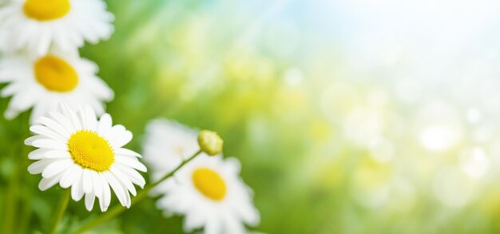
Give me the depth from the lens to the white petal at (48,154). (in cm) about 38.4 cm
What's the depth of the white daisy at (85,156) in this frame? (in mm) about 397 mm
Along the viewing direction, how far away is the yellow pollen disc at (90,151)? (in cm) about 39.8 cm
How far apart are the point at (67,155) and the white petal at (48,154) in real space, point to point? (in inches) about 0.5 in
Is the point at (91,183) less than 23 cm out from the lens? no
